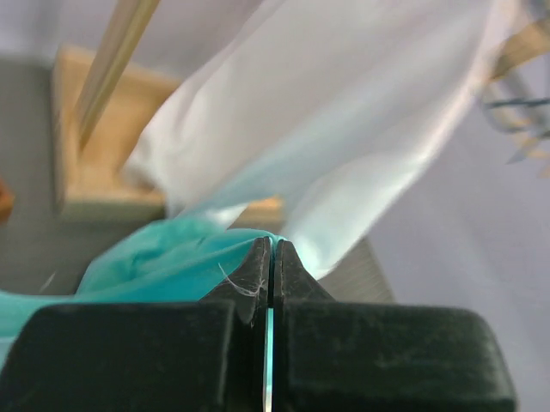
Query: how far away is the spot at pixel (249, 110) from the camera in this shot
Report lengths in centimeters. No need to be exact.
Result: About 44 cm
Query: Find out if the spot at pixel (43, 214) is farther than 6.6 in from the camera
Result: Yes
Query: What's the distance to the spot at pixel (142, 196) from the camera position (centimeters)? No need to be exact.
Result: About 43 cm
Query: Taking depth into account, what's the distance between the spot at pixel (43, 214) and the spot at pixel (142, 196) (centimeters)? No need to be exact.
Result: About 11 cm
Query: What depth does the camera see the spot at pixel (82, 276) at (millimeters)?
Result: About 397 mm
